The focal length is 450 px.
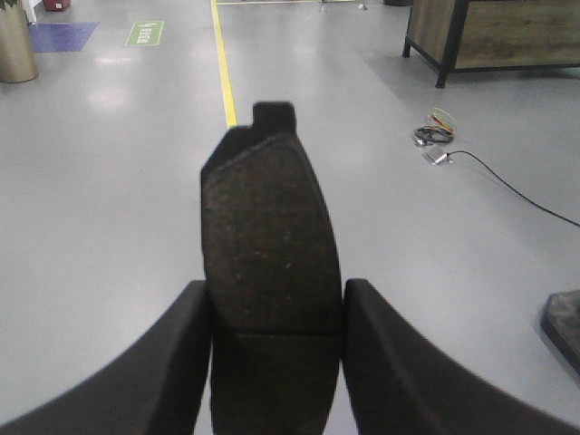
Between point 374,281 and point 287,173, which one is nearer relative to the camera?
point 287,173

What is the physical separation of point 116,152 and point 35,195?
0.423 meters

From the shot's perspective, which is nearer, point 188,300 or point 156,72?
point 188,300

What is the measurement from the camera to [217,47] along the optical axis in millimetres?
3524

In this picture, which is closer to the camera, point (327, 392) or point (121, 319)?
point (327, 392)

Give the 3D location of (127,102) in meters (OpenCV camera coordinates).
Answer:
(-0.893, -0.563, 2.655)

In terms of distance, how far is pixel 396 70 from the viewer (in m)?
3.129

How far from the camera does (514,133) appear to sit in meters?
2.359

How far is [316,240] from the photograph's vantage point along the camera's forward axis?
0.116 m

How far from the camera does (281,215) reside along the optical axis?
116 mm

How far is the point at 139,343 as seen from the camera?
0.094 m

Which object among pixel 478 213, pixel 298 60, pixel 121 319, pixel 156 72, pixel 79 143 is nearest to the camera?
pixel 121 319

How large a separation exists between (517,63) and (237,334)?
10.754ft

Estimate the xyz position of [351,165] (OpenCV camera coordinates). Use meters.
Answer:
(0.338, -0.153, 2.085)

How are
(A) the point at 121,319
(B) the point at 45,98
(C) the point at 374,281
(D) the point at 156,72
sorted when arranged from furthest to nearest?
(D) the point at 156,72 → (B) the point at 45,98 → (C) the point at 374,281 → (A) the point at 121,319

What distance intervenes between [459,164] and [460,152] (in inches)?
4.41

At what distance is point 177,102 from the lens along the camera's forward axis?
2652 millimetres

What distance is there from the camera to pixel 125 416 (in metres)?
0.067

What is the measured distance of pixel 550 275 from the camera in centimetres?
150.9

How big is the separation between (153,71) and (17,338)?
7.203 ft

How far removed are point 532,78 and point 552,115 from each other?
23.04 inches

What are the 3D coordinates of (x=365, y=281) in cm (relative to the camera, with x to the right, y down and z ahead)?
(2.4, 2.3, 12.5)
